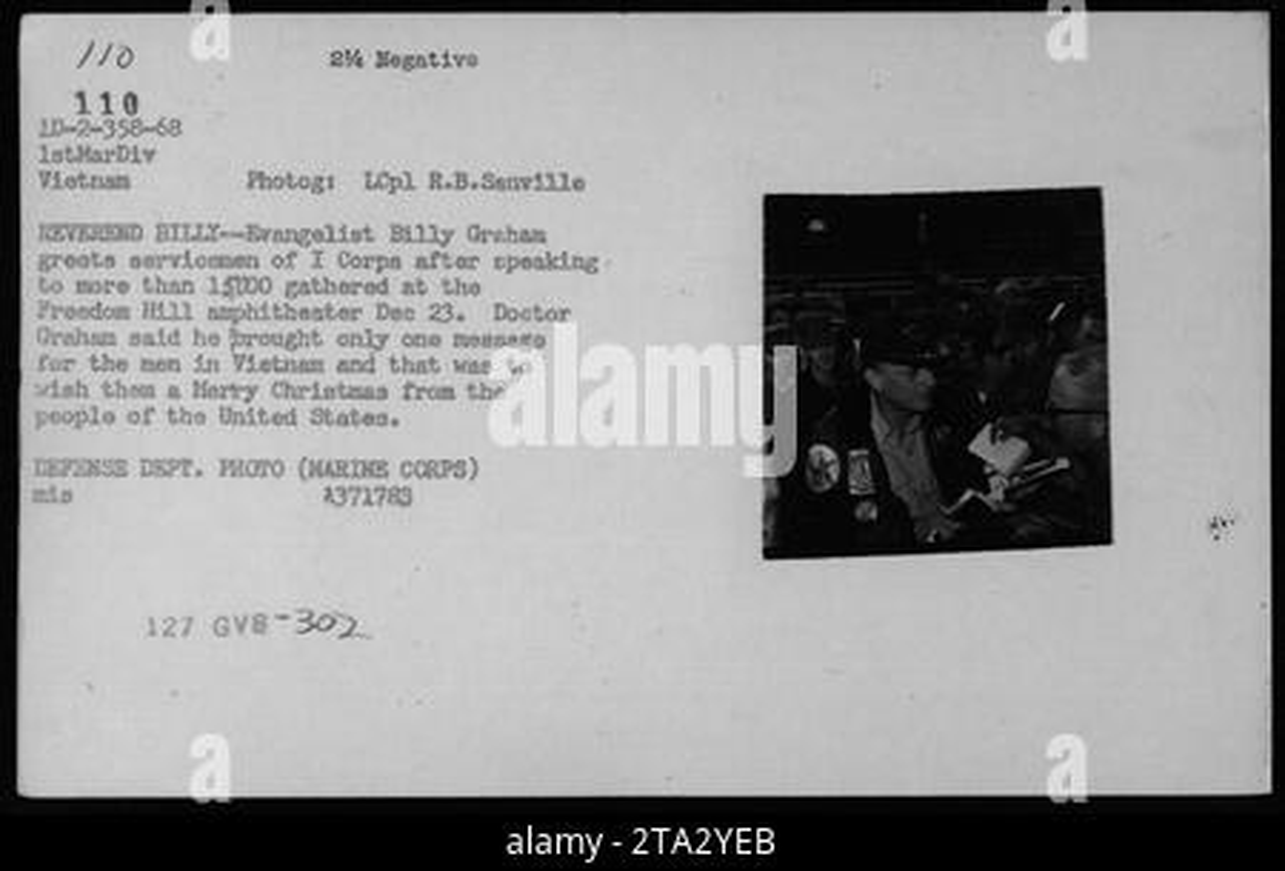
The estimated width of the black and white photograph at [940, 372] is 5.8 centimeters.
